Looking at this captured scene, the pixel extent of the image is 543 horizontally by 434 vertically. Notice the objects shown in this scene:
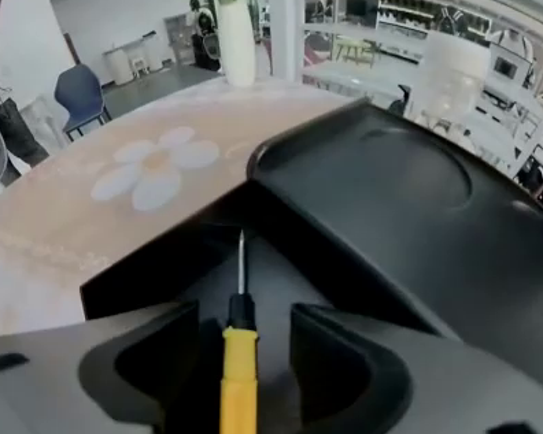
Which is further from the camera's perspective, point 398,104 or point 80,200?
point 398,104

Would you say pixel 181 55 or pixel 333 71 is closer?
pixel 333 71

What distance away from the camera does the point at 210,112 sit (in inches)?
13.22

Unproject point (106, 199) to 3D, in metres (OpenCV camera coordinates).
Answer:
(-0.210, -0.020, 0.215)

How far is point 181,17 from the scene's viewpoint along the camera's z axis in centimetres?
307.7

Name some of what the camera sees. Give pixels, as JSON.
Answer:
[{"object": "open black box", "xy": [423, 219]}, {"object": "yellow screwdriver", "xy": [237, 412]}]

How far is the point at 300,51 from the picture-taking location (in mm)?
1681

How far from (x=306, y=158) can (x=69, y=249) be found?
26.6 centimetres

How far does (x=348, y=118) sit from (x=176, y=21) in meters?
5.49

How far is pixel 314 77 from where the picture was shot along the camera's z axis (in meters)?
1.78

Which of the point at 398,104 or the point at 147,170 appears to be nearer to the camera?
the point at 147,170

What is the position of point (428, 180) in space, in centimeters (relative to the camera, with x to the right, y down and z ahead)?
(10.8, -2.4, 12.5)

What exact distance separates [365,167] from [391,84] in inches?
81.82

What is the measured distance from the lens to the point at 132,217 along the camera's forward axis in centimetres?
19.7

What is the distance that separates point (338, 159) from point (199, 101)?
1.212 feet

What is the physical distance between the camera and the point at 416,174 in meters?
0.13

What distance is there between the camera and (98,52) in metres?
2.50

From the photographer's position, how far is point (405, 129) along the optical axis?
0.500ft
